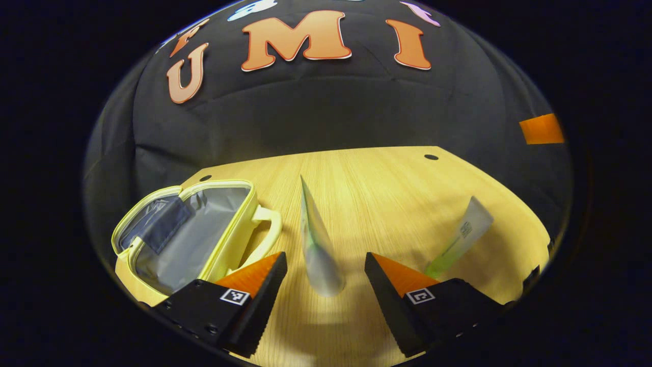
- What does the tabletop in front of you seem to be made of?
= Light-coloured wood
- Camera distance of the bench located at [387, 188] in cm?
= 34.5
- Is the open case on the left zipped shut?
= No, its lid is open.
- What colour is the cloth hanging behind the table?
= Black
